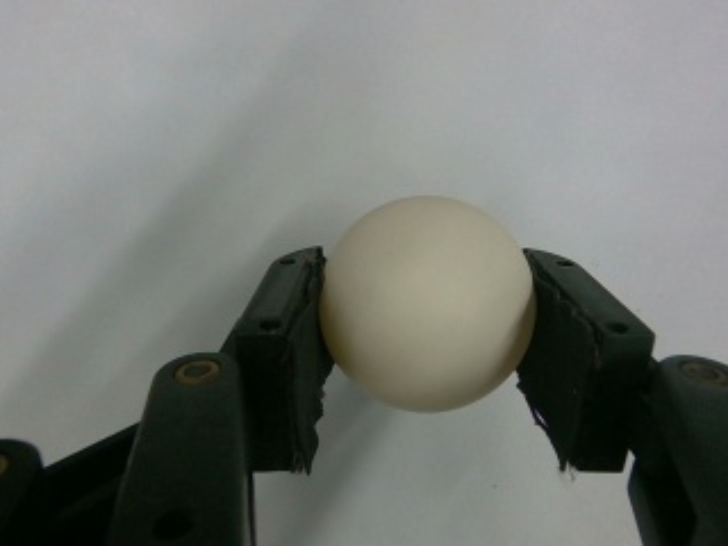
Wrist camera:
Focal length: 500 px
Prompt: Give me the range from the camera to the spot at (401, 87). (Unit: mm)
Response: I'd estimate 155 millimetres.

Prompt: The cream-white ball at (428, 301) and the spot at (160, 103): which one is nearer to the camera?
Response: The cream-white ball at (428, 301), it seems.

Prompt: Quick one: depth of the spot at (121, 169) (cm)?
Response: I'd estimate 15.1 centimetres.

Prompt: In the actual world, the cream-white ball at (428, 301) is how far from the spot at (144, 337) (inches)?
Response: They're about 4.2 inches apart.

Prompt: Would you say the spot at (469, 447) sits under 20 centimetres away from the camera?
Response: Yes.

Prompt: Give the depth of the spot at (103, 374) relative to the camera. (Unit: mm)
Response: About 145 millimetres from the camera.

